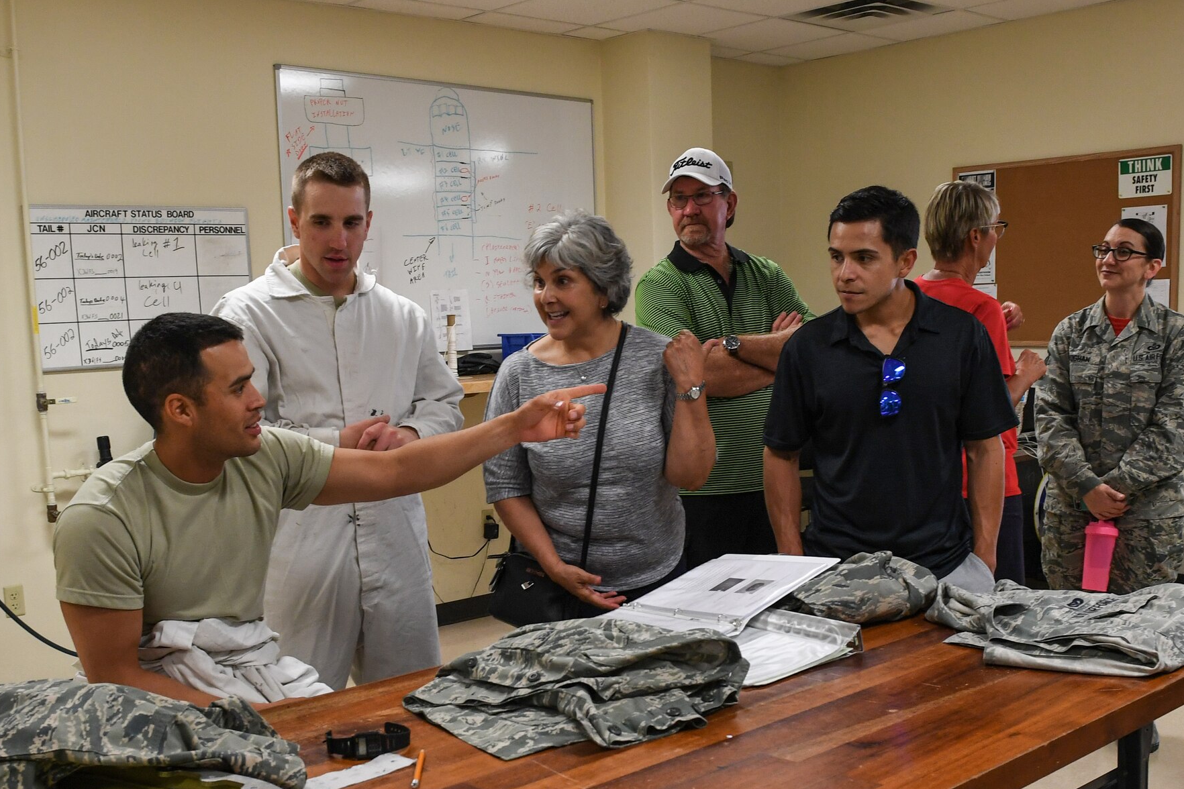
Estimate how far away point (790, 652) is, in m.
1.89
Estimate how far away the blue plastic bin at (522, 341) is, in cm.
514.1
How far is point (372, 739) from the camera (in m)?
1.49
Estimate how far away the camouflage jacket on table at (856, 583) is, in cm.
205.3
